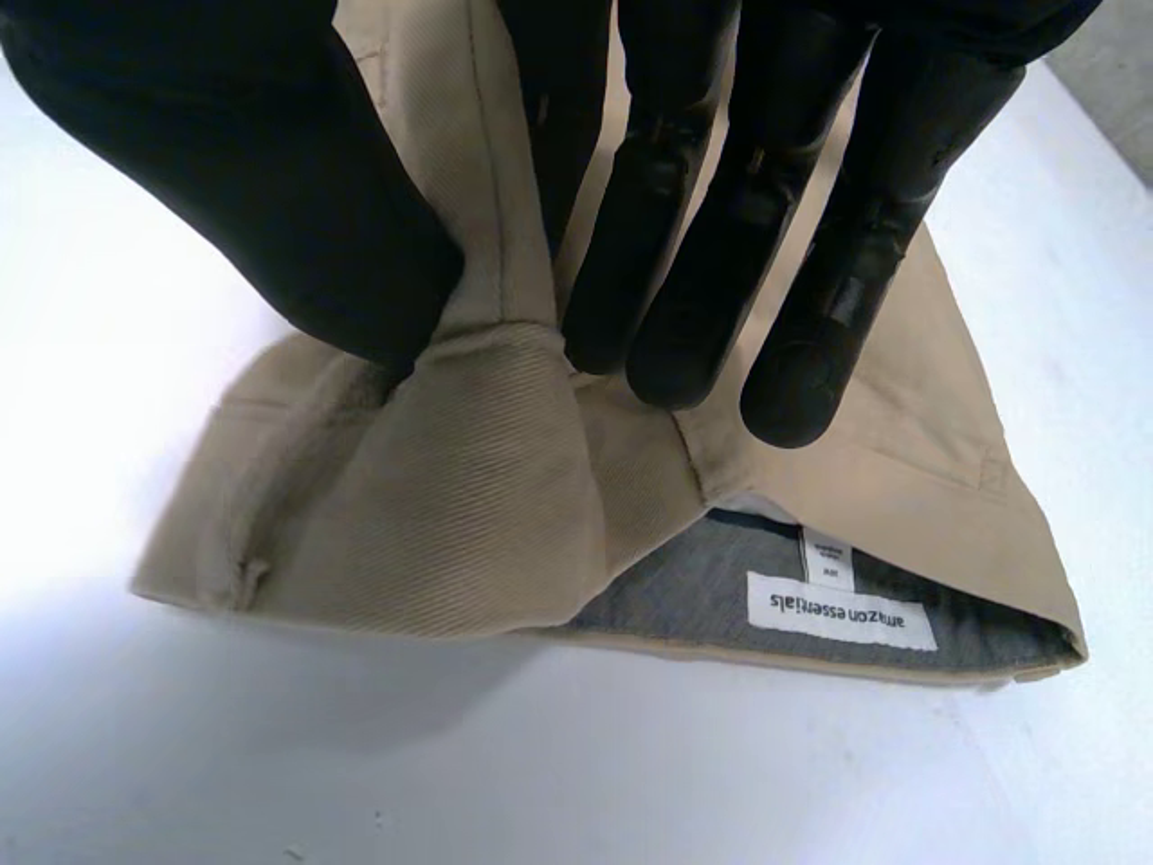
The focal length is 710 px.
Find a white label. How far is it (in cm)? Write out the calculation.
Pixel: (844, 608)
Endpoints: (837, 640), (845, 592)
Apparent size = sqrt((845 - 837)^2 + (640 - 592)^2) = 49 px
Real size: about 1.6 cm
Distance = focal length * real size / apparent size = 710 * 1.6 / 49 = 23.2 cm
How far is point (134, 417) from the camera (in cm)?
17.7
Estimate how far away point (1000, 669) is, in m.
0.237
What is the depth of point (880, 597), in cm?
23.4
